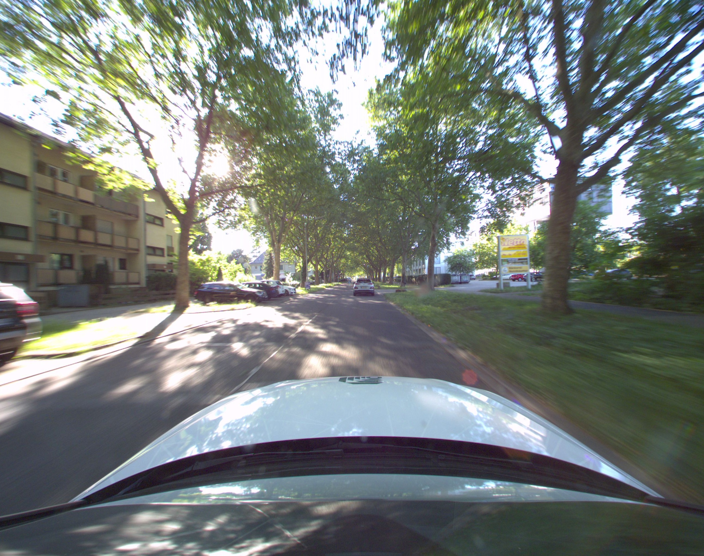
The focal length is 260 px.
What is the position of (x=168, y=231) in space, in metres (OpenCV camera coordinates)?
(-19.22, -4.52, 26.82)

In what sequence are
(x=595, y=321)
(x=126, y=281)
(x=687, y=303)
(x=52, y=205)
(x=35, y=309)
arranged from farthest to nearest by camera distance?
(x=126, y=281)
(x=52, y=205)
(x=687, y=303)
(x=595, y=321)
(x=35, y=309)

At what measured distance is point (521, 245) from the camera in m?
22.3

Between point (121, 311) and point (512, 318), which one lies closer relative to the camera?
point (512, 318)

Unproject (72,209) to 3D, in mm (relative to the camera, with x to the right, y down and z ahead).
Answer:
(-19295, -4482, 17897)

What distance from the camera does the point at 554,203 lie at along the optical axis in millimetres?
8642

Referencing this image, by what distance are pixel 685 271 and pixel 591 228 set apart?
13.8m

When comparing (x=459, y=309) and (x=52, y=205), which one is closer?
(x=459, y=309)

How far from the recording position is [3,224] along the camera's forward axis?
44.0 feet

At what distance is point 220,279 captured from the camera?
91.1 ft

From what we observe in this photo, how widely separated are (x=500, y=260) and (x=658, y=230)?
37.4ft

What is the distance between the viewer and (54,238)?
628 inches

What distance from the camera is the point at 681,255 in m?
9.53

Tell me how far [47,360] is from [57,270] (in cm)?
1604

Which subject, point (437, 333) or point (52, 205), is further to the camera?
point (52, 205)

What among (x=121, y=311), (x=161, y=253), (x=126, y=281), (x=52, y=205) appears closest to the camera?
(x=121, y=311)

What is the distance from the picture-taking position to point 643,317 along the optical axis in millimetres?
7273

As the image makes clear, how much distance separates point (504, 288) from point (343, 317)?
62.4ft

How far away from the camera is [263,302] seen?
18.2 m

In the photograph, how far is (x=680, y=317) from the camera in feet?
24.7

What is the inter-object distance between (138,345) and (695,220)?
18277 millimetres

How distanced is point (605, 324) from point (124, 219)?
29.8 meters

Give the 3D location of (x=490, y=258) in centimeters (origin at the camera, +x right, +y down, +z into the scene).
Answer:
(2704, -356, 5341)
